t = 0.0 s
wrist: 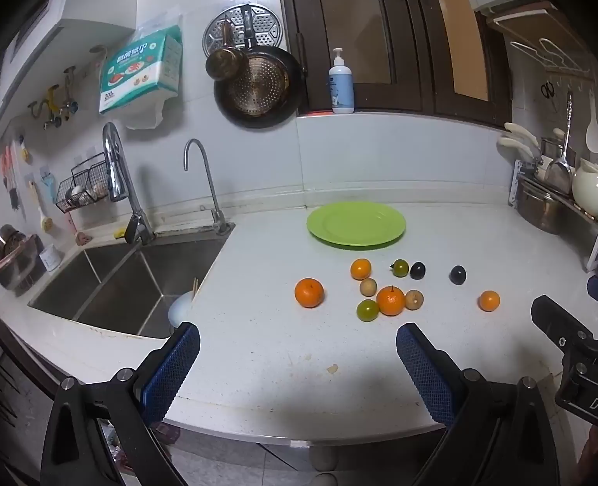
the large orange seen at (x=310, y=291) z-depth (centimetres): 31
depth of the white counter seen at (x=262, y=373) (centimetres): 24
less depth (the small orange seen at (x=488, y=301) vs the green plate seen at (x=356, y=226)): small orange
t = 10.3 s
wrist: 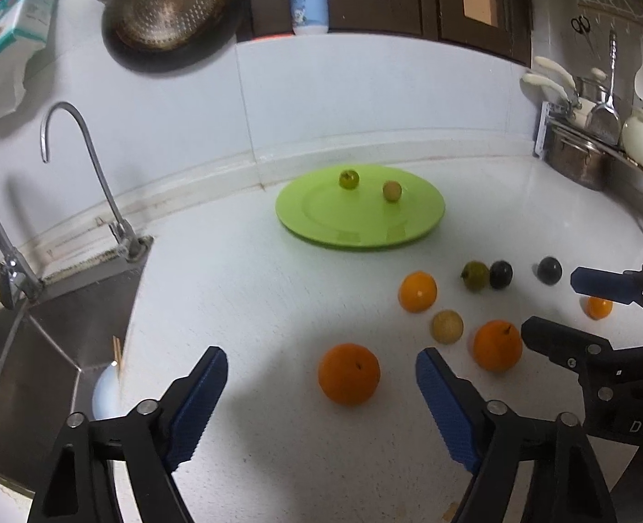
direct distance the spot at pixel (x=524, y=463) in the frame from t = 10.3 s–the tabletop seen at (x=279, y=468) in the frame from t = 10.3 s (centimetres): 17
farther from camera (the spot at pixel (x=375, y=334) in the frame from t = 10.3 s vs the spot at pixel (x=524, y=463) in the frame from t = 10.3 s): spot at pixel (x=375, y=334) in the frame from t = 10.3 s
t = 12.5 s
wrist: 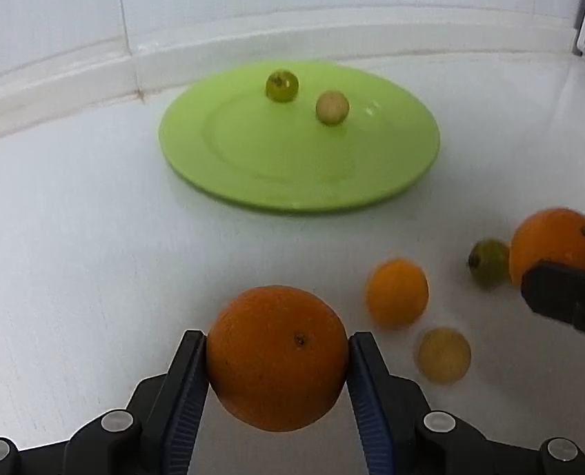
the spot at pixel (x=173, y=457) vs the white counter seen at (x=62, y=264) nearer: spot at pixel (x=173, y=457)
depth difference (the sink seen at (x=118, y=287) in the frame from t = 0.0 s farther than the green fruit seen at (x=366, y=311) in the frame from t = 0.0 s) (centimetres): 23
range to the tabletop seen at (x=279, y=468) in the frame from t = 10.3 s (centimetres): 14
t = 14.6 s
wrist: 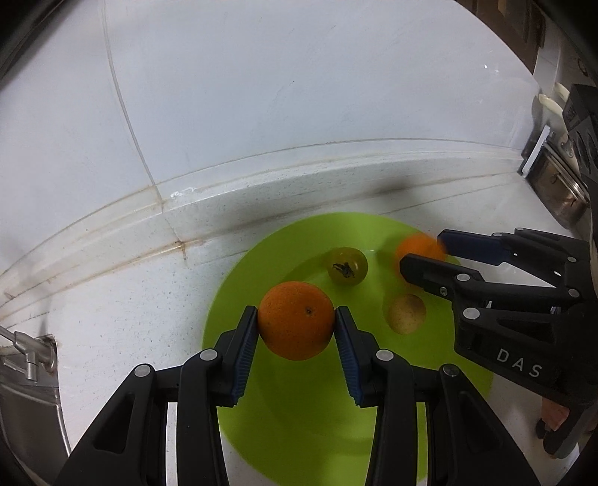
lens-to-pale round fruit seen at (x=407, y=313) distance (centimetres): 14
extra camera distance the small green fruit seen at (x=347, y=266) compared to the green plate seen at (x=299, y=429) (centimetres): 4
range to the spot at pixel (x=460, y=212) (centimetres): 23
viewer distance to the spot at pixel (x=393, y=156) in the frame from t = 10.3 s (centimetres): 49
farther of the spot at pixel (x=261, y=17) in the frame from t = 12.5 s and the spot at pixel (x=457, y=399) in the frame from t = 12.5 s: spot at pixel (x=261, y=17) in the frame from t = 12.5 s
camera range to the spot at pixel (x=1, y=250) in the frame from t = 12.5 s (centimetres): 24
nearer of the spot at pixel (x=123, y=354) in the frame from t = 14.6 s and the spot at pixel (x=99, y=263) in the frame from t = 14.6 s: spot at pixel (x=123, y=354) in the frame from t = 14.6 s
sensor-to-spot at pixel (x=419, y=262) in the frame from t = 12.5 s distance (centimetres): 24
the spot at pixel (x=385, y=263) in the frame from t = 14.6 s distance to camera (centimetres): 18
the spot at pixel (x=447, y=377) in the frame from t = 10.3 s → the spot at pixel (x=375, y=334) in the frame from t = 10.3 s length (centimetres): 13
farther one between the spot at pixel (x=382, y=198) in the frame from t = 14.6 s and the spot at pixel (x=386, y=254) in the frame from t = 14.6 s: spot at pixel (x=382, y=198) in the frame from t = 14.6 s
